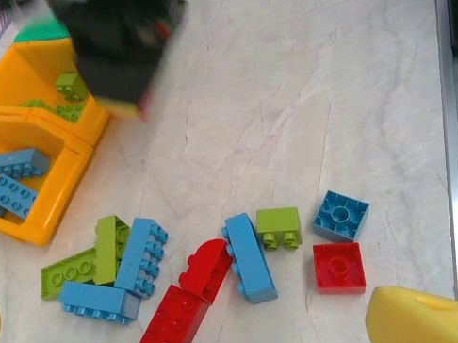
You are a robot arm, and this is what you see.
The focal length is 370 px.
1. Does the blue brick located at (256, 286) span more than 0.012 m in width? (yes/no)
Yes.
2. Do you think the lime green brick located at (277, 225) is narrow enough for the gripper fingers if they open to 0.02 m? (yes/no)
No.
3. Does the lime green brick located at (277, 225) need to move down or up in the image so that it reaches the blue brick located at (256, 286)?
down
